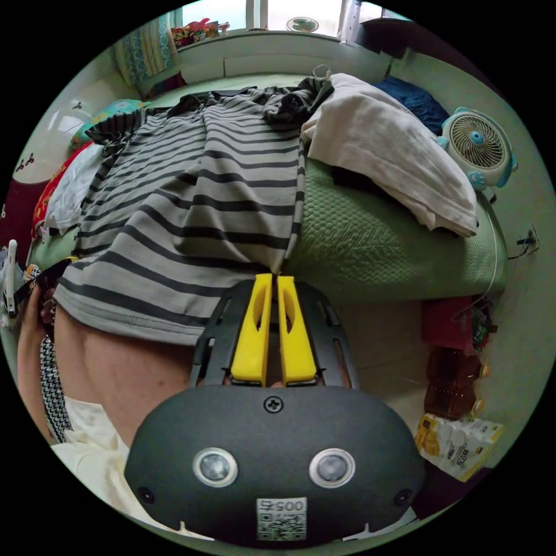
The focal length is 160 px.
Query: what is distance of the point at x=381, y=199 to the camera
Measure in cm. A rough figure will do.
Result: About 21 cm.
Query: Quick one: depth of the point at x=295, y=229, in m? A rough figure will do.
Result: Roughly 0.20 m from the viewpoint.
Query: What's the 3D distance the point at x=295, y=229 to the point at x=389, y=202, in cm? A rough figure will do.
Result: Estimated: 18 cm.
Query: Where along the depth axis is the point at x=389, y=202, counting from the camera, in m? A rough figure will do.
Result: It's about 0.22 m away.
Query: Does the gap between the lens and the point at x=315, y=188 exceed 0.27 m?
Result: no
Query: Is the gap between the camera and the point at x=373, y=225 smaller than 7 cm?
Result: no
